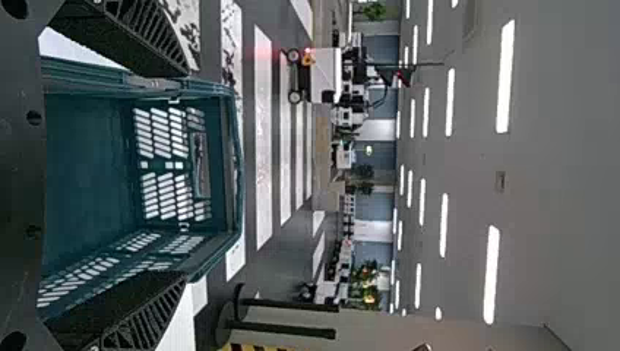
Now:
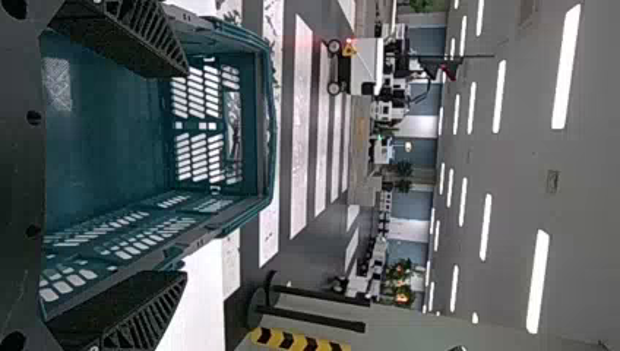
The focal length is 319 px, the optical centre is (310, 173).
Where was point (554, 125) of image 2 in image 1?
[499, 128]
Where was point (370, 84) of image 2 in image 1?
[330, 92]
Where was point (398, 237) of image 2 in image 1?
[363, 239]
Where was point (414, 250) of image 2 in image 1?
[379, 251]
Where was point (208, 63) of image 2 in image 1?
[173, 105]
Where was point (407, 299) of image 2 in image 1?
[374, 299]
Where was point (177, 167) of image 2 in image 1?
[144, 205]
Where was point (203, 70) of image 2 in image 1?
[169, 112]
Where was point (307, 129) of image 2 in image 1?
[270, 139]
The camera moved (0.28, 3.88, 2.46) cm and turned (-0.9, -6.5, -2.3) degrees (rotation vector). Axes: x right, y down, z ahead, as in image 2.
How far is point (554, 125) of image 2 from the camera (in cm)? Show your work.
Match in image 1: (499, 128)
Lens distortion: small
Corrected for the turn = (499, 128) rotated by (0.9, 6.5, 2.3) degrees = (554, 128)
Disparity in y = 128 - 125 = 3 px, too small to triangulate
Depth ≈ 350.5 cm
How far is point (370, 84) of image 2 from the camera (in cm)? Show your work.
Match in image 1: (330, 92)
Lens distortion: small
Corrected for the turn = (330, 92) rotated by (0.9, 6.5, 2.3) degrees = (370, 87)
Disparity in y = 87 - 84 = 3 px, too small to triangulate
Depth ≈ 419.5 cm
